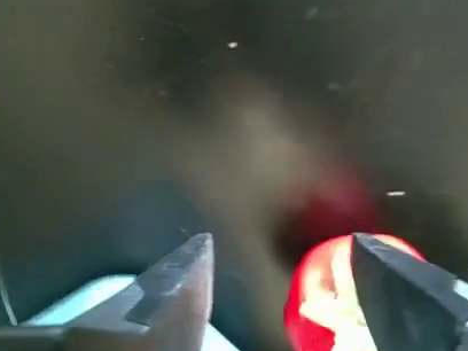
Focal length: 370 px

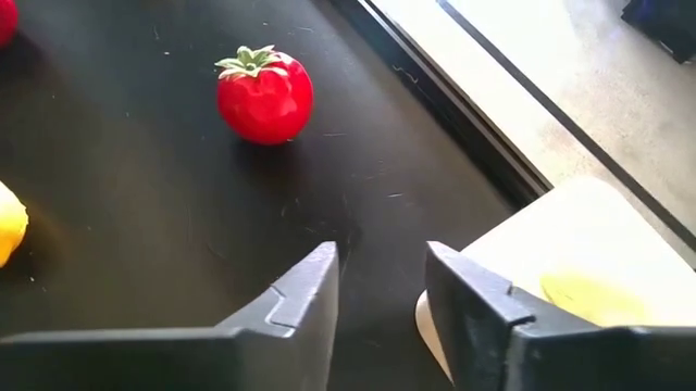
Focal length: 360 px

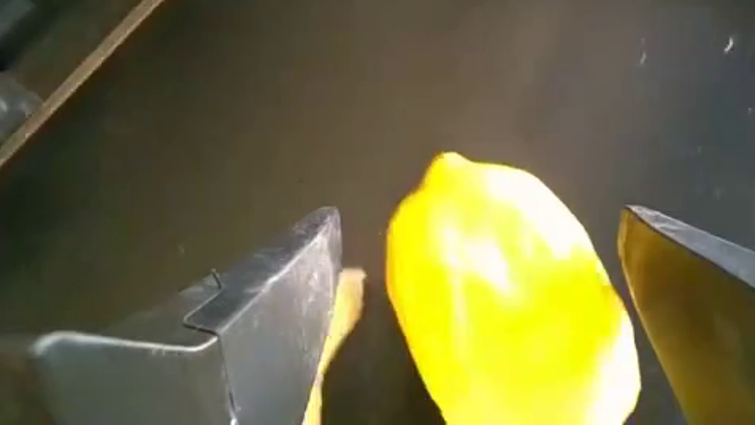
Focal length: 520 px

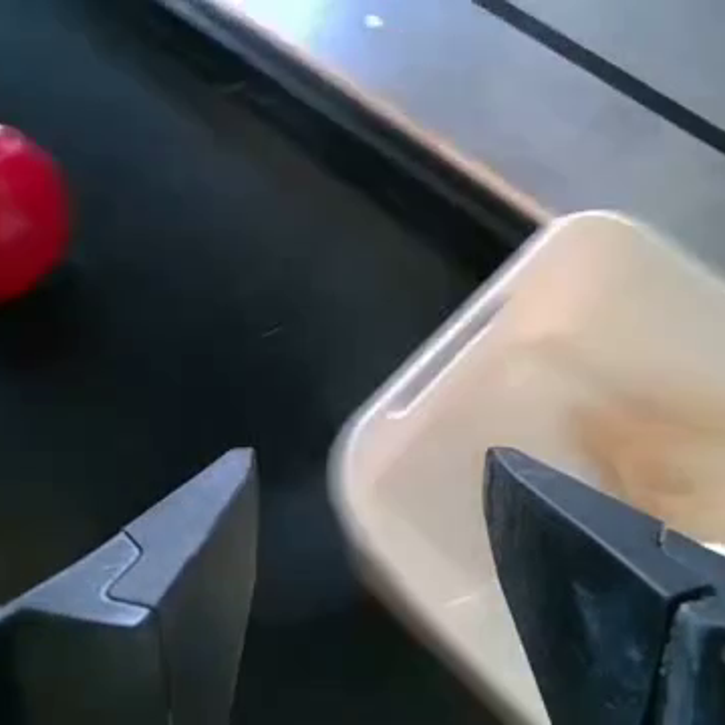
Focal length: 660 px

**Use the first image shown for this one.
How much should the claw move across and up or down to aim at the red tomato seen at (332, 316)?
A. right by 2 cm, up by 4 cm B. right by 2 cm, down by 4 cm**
B. right by 2 cm, down by 4 cm

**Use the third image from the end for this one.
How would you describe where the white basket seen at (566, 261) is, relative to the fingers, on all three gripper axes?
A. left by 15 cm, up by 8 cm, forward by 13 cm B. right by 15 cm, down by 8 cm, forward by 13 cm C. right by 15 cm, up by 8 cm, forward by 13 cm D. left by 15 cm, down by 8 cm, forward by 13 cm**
B. right by 15 cm, down by 8 cm, forward by 13 cm

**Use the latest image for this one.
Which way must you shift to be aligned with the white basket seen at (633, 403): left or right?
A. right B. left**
A. right

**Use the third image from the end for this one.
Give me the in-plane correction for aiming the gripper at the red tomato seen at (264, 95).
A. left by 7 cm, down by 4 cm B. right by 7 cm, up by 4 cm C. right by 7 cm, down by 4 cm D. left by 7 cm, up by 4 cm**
D. left by 7 cm, up by 4 cm

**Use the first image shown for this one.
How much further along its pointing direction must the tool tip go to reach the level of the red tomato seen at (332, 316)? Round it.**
2 cm

